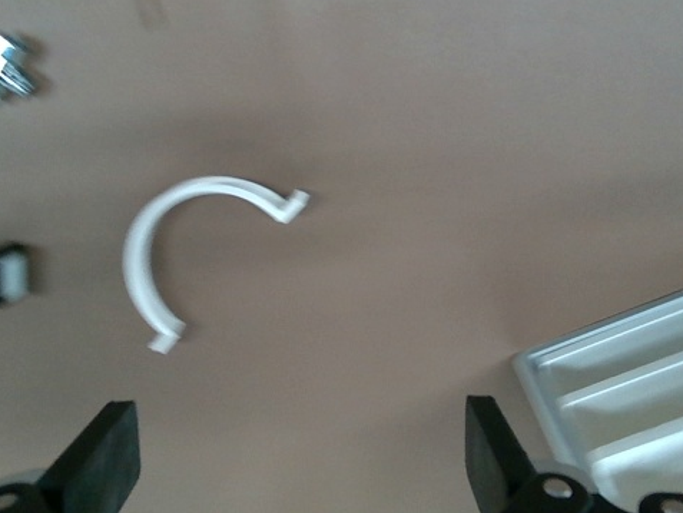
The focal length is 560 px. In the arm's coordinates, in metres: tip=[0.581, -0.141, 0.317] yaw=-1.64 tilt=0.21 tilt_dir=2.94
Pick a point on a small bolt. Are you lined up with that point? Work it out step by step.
Small bolt: pixel (3, 68)
Spot straight below the gripper: (337, 162)
Gap right in the picture ≈ -0.267 m
Gap up in the picture ≈ 0.085 m
Picture right, in the arm's axes = (cos(yaw), sin(yaw)) = (cos(-1.64), sin(-1.64)) = (-0.069, -0.998)
Picture up, in the arm's axes = (-sin(yaw), cos(yaw)) = (0.998, -0.069)
Move = gap right × picture right + gap up × picture up = -0.267 × (-0.069, -0.998) + 0.085 × (0.998, -0.069) = (0.103, 0.261) m
Goal = tip + move = (0.581, -0.141) + (0.103, 0.261) = (0.684, 0.120) m
Distance to move = √(0.103² + 0.261²) = 0.281 m
Lined up (within 0.02 m)? 0.281 ≥ 0.02, so no
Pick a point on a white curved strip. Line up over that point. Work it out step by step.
White curved strip: pixel (138, 258)
Spot straight below the gripper: (337, 162)
Gap right in the picture ≈ -0.176 m
Gap up in the picture ≈ -0.080 m
Picture right, in the arm's axes = (cos(yaw), sin(yaw)) = (cos(-1.64), sin(-1.64)) = (-0.069, -0.998)
Picture up, in the arm's axes = (-sin(yaw), cos(yaw)) = (0.998, -0.069)
Move = gap right × picture right + gap up × picture up = -0.176 × (-0.069, -0.998) + (-0.080) × (0.998, -0.069) = (-0.068, 0.181) m
Goal = tip + move = (0.581, -0.141) + (-0.068, 0.181) = (0.513, 0.040) m
Distance to move = √((-0.068)² + 0.181²) = 0.193 m
Already lined up (within 0.02 m)? 0.193 ≥ 0.02, so no
